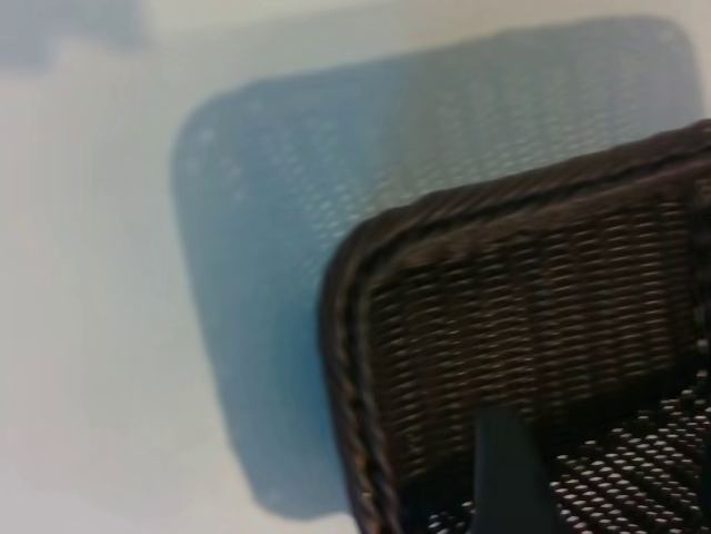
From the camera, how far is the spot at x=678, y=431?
Maybe 323 mm.
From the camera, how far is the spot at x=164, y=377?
Maybe 246 mm.
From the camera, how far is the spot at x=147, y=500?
Maybe 252 mm.
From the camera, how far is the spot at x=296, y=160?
Maybe 254 mm.
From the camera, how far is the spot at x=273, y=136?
Maybe 248 mm.
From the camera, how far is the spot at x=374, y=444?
Maybe 196 mm.
